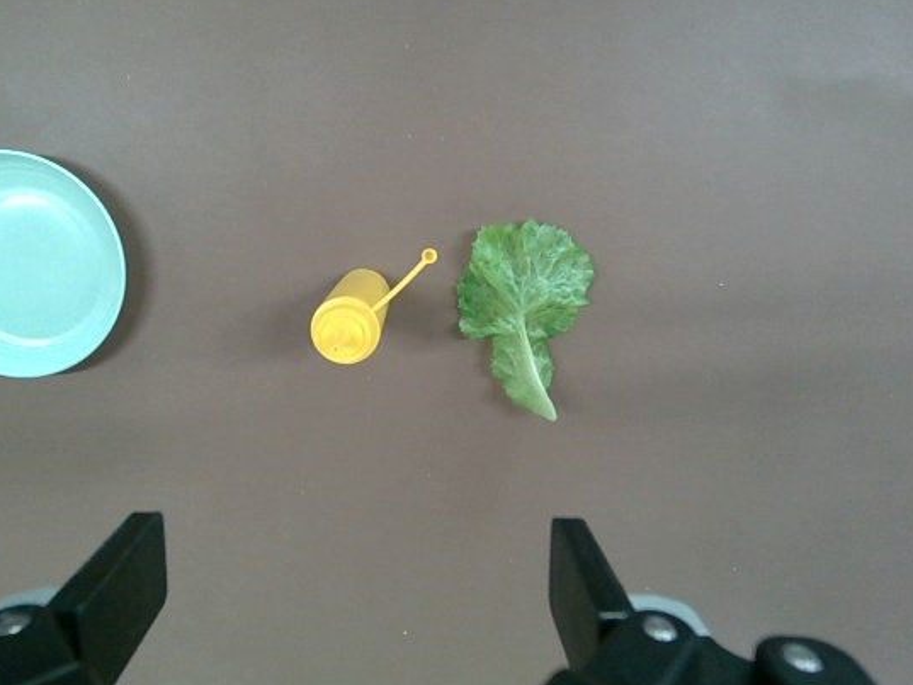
### Is the green lettuce leaf near (x=522, y=293) on the gripper's line, within 2 inches? True or false?
False

### Before grasping the yellow squeeze bottle near (x=349, y=317), what lateral and vertical alignment move is needed?
Left: 1.0 inches and up: 0.5 inches

### Would a 20 inches advance of the TCP along its approach vector fall short of the yellow squeeze bottle near (x=349, y=317)? True or false?
False

